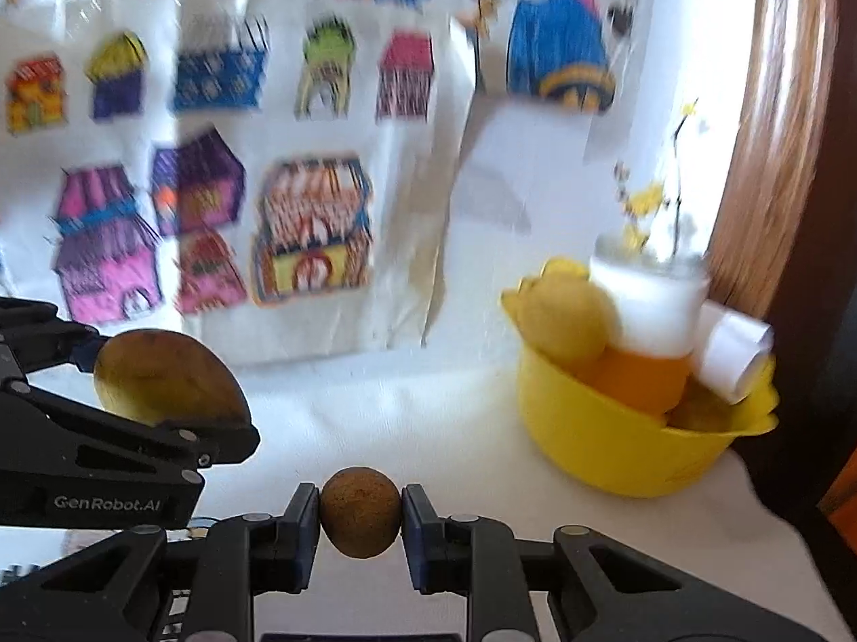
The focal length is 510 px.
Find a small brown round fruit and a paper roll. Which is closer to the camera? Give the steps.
Small brown round fruit: pixel (360, 500), depth ≈ 13.0 cm
Paper roll: pixel (733, 347), depth ≈ 28.0 cm
Comparison: 13.0 < 28.0
Answer: small brown round fruit
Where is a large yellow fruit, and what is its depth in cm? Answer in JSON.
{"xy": [152, 375], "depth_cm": 19.8}
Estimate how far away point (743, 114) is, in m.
0.28
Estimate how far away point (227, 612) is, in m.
0.06
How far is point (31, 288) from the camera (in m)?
0.29
